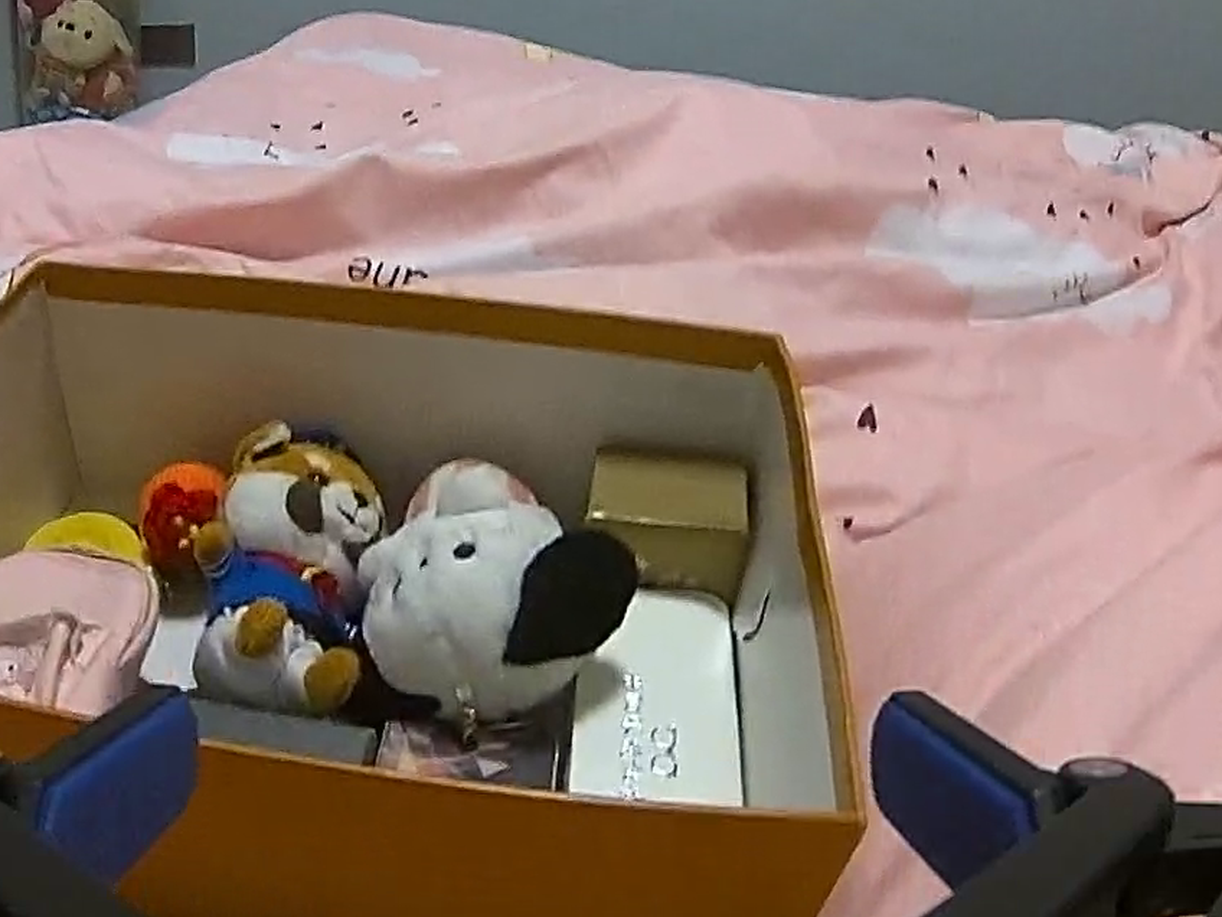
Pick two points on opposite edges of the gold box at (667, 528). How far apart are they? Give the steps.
Real size ≈ 5.2 cm
Opposite edges: (657, 589), (681, 452)
Apparent size = sqrt((681 - 657)^2 + (589 - 452)^2) = 139 px
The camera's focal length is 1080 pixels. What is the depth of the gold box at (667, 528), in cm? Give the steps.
Distance = focal length * real size / apparent size = 1080 * 5.2 / 139 = 40.4 cm
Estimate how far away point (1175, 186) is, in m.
0.891
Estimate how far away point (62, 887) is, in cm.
6.6
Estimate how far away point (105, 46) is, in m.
1.860
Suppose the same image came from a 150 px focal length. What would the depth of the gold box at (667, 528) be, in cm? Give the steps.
Distance = focal length * real size / apparent size = 150 * 5.2 / 139 = 5.6 cm
